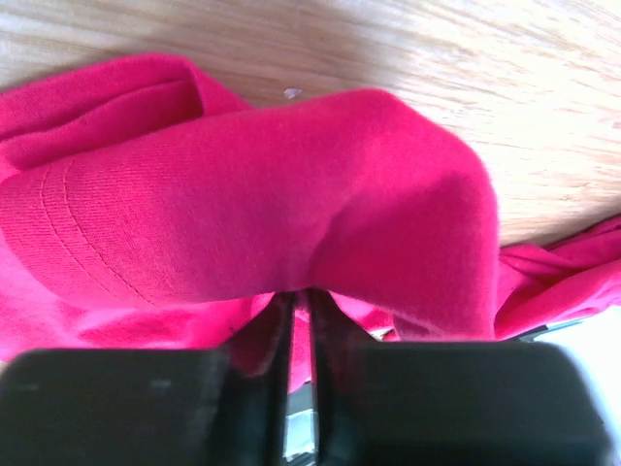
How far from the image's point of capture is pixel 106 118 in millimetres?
92

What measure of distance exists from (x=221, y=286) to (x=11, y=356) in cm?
11.3

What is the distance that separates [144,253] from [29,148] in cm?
3.7

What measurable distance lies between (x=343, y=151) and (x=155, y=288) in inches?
2.35

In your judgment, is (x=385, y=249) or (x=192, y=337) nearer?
(x=385, y=249)

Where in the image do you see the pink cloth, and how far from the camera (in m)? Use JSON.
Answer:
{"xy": [243, 204], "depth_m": 0.092}

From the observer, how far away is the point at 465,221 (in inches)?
3.76

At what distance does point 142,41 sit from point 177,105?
0.016m

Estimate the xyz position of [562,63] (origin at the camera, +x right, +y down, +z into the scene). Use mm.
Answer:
(92, -63, 138)

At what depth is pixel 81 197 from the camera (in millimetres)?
87

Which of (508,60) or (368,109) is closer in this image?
(368,109)

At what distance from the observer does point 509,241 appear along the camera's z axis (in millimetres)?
265

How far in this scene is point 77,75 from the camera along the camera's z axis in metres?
0.084

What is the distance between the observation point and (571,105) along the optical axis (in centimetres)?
16.1

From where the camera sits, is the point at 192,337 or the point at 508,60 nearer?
the point at 508,60

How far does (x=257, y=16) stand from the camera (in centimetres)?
8.9

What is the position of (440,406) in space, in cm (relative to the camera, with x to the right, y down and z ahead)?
(1.0, 1.4, 3.1)

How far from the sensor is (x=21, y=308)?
13.6 centimetres
